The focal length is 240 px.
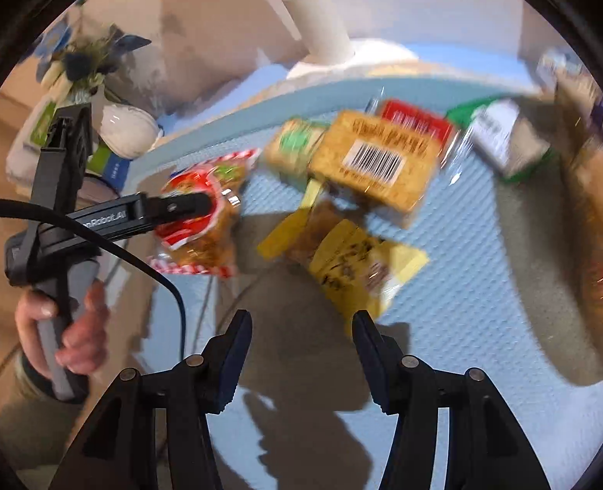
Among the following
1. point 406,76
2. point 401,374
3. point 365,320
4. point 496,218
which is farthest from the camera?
point 406,76

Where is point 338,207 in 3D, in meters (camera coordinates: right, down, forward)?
(0.026, -0.027, 0.168)

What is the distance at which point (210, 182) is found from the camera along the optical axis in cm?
17.6

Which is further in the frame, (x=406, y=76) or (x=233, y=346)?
(x=406, y=76)

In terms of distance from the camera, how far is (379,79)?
0.164 metres

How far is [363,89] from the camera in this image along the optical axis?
0.553 feet

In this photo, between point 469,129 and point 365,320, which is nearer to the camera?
point 365,320

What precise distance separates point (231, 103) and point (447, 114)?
281mm

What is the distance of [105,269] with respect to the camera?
31.0 centimetres

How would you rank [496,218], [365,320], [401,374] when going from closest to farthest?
1. [401,374]
2. [365,320]
3. [496,218]

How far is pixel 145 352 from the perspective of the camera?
0.725 ft

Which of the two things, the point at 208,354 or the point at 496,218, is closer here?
the point at 208,354

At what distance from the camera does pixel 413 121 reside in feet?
0.461

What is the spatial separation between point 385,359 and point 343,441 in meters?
0.113

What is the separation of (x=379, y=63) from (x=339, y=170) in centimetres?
16.1

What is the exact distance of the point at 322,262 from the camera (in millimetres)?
141

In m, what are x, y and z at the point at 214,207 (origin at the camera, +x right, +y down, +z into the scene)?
(-0.066, -0.029, 0.170)

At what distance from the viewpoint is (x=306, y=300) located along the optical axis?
0.536 ft

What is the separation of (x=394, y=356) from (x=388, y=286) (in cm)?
5.4

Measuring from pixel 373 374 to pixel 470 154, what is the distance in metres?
0.167

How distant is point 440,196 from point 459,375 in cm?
12.0

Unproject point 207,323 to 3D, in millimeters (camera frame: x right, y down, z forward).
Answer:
(-84, 70, 193)

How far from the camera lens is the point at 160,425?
0.188 meters
